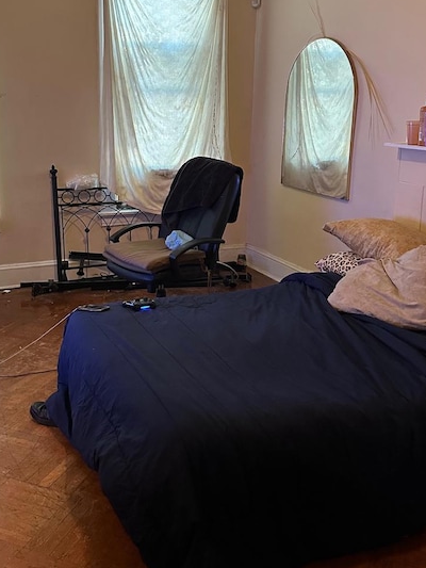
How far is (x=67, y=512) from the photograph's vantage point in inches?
86.7

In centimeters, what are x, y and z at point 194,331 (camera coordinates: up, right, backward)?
(-19, -8, -250)

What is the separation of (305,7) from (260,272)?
1.97m

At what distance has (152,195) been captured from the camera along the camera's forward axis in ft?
14.8

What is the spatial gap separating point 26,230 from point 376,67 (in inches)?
101

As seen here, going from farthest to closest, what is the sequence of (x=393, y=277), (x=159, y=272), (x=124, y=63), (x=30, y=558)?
(x=124, y=63), (x=159, y=272), (x=393, y=277), (x=30, y=558)

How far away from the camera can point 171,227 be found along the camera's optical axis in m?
4.12

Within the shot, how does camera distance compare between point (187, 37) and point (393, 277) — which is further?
point (187, 37)

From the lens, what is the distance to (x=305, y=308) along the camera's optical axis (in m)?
2.80

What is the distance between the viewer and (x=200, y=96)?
14.8ft

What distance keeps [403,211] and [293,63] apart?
1.55m

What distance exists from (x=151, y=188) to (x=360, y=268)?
2.08 metres

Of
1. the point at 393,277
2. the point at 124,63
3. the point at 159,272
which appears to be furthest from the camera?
the point at 124,63

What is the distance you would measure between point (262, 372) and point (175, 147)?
269 centimetres

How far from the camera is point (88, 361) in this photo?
2.29m

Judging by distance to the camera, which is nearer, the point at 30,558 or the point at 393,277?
the point at 30,558

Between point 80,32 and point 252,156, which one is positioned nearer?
point 80,32

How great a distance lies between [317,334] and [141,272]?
4.37ft

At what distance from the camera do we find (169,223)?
13.5ft

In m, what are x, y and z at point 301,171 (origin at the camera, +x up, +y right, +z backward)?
(0.78, 0.61, -4.31)

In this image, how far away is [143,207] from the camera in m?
4.49

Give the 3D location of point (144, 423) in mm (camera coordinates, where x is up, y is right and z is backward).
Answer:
(-409, -205, -1880)

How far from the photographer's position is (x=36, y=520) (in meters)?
2.15
